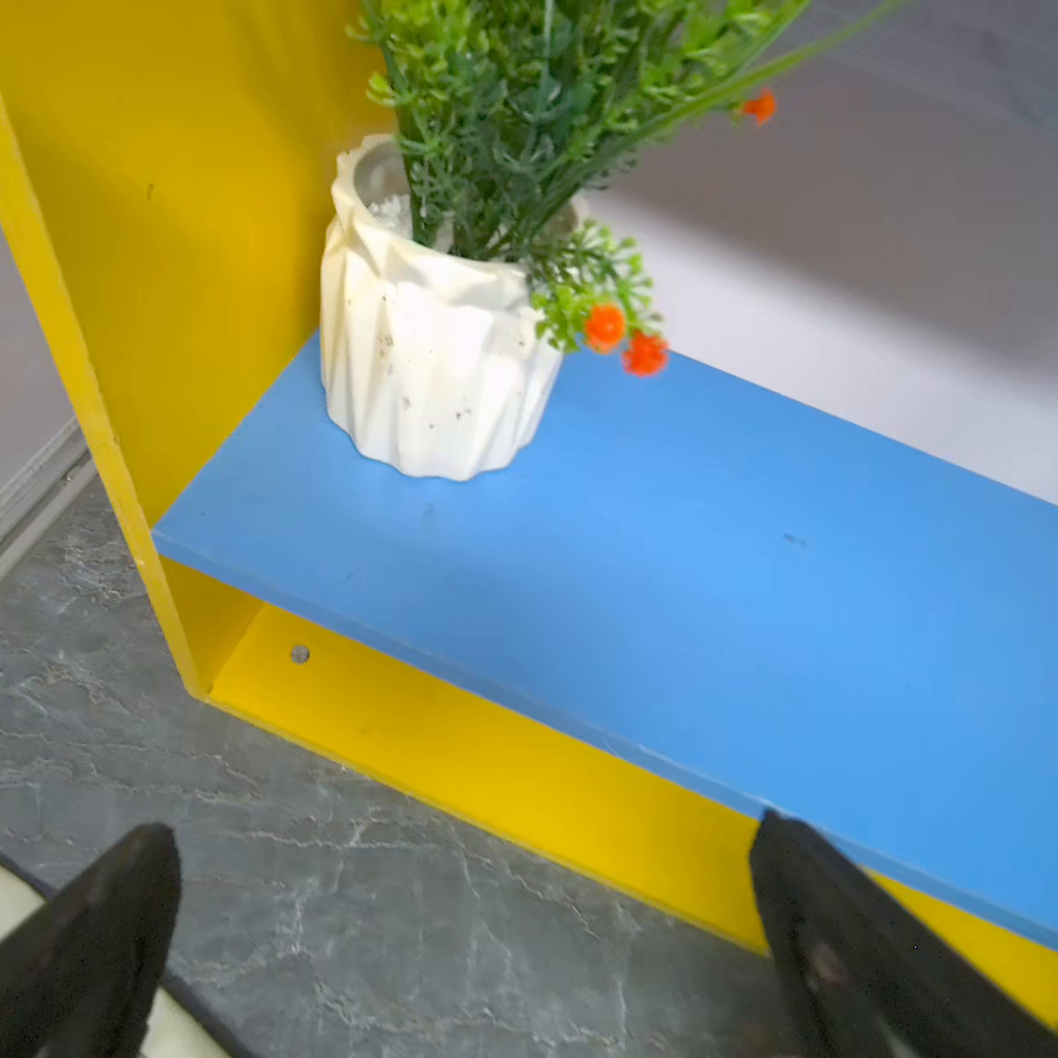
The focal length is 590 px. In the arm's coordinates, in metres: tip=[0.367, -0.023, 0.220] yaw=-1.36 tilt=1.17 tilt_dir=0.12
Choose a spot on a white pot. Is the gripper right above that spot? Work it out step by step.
White pot: pixel (438, 361)
Going straight down, the gripper lands at: (345, 971)
Offset right in the picture ≈ -0.002 m
Offset up in the picture ≈ 0.133 m
Picture right, in the arm's axes = (cos(yaw), sin(yaw)) = (cos(-1.36), sin(-1.36)) = (0.209, -0.978)
Picture up, in the arm's axes = (-sin(yaw), cos(yaw)) = (0.978, 0.209)
Move = offset right × picture right + offset up × picture up = -0.002 × (0.209, -0.978) + 0.133 × (0.978, 0.209) = (0.130, 0.030) m
Goal = tip + move = (0.367, -0.023) + (0.130, 0.030) = (0.497, 0.007) m
Distance to move = √(0.130² + 0.030²) = 0.133 m
Lined up (within 0.02 m)? 0.133 ≥ 0.02, so no
